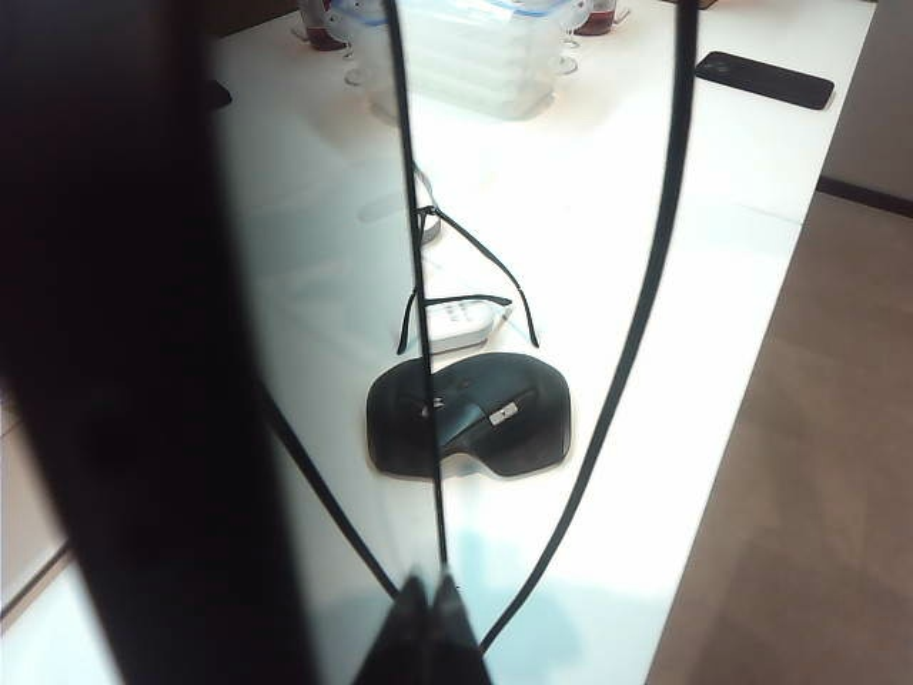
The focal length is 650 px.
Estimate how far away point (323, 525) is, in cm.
34.7
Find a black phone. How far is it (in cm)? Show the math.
Position in the image: (801, 89)
Edges: (700, 62), (829, 96)
Apparent span = √((829 − 700)² + (96 − 62)²) = 133 px
True span ≈ 16.5 cm
Distance from the camera = focal length × true span / apparent span = 650 × 16.5 / 133 = 80.6 cm
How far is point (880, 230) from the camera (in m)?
1.97
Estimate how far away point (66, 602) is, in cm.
31.7
